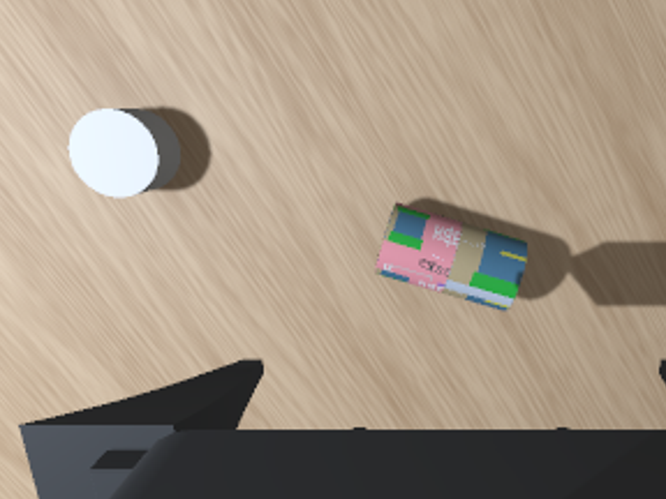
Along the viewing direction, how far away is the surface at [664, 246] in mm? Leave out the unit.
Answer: 244
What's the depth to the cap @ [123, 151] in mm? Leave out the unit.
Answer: 263
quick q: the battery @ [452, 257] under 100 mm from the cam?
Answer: no
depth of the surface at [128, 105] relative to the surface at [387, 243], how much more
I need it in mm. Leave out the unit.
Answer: 43
